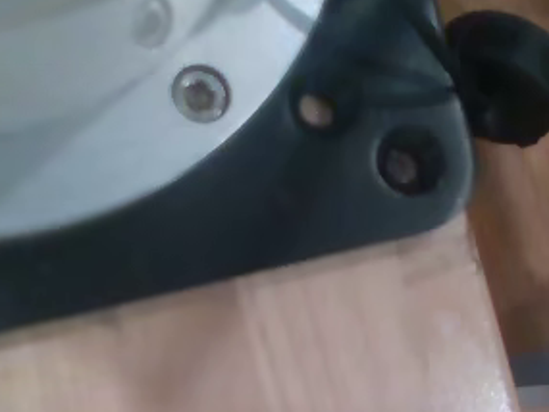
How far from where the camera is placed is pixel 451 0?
1.016 metres

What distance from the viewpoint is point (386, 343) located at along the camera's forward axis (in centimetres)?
19.1

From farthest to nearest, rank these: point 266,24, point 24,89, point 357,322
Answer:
point 357,322, point 266,24, point 24,89

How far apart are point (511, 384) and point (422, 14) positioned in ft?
0.208

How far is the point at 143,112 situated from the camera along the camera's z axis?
140 millimetres

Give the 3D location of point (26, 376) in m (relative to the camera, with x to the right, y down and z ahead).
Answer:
(-0.037, 0.025, 0.178)

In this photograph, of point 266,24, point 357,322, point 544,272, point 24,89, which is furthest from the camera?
point 544,272

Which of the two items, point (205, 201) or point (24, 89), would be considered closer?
point (24, 89)

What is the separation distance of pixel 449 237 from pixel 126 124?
7.4 cm

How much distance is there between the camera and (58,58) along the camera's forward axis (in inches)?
4.28

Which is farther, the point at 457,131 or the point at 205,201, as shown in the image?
the point at 457,131

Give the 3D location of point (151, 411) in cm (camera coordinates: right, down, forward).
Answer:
(-1.9, 3.1, 18.1)

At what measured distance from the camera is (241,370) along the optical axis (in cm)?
18.5

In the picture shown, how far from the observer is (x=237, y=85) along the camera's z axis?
0.174m

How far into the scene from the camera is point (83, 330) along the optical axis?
18.1 centimetres

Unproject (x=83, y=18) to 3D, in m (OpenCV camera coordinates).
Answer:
(-0.016, -0.016, 0.101)

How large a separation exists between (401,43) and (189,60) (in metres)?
0.073

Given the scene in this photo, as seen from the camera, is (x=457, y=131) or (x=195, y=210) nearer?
(x=195, y=210)

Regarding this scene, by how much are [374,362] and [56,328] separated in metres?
0.050

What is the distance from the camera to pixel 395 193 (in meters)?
0.192

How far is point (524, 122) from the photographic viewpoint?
8.01 inches

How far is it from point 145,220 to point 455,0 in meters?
0.883
